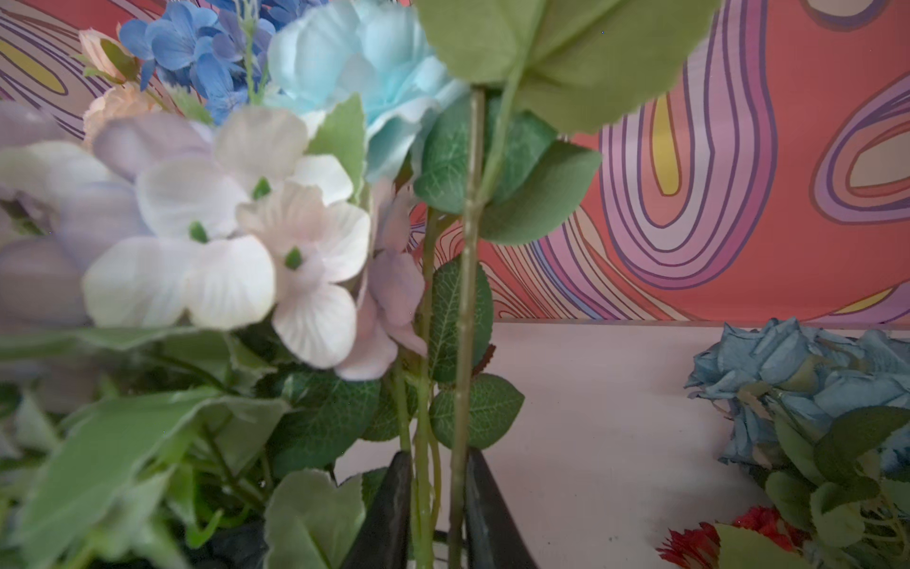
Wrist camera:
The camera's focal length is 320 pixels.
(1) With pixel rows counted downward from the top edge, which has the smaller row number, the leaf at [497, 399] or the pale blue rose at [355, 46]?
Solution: The pale blue rose
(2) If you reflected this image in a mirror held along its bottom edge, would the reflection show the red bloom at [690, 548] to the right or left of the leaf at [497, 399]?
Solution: Right
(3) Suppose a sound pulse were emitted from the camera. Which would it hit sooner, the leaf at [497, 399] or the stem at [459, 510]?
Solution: The stem
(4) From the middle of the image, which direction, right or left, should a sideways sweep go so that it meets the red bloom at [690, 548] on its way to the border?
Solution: Right
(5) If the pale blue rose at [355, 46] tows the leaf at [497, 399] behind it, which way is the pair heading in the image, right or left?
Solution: Left
